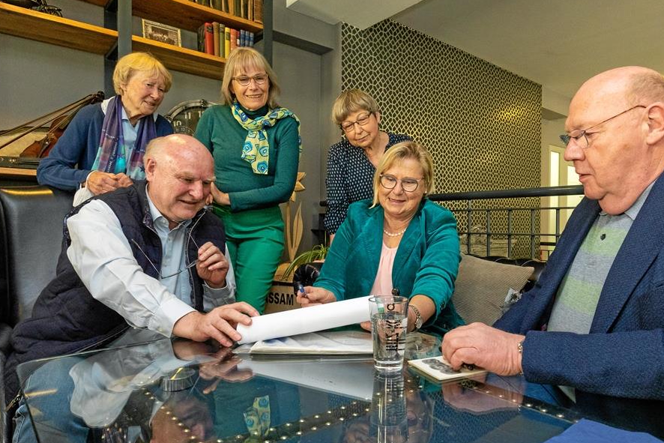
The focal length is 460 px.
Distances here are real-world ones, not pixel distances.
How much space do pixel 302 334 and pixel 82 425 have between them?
56 centimetres

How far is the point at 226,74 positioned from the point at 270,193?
0.61 m

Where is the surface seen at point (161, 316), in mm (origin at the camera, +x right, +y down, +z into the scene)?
(-438, 244, 1220)

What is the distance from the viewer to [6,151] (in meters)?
2.82

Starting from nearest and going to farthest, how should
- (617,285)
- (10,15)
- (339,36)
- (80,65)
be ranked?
1. (617,285)
2. (10,15)
3. (80,65)
4. (339,36)

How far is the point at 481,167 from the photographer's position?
607 centimetres

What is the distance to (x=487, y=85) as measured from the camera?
6150 millimetres

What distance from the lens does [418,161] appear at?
1636mm

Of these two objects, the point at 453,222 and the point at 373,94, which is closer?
the point at 453,222

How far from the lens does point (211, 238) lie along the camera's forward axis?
1616 mm

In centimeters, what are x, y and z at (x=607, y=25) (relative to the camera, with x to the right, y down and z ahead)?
(305, -217, 484)

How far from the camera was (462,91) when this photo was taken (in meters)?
5.74

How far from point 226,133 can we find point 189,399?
4.96ft

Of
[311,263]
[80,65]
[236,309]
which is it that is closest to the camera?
[236,309]

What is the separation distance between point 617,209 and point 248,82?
1594 mm

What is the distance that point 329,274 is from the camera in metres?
1.72

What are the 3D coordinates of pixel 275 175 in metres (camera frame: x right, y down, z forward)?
(-0.26, -0.21, 2.13)

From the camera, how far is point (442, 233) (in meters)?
1.61

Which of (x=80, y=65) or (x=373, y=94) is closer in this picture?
(x=80, y=65)

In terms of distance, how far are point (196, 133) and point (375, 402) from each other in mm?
1759

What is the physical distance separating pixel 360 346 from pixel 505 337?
0.37m

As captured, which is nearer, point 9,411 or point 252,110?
point 9,411

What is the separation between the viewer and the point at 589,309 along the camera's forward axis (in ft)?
3.45
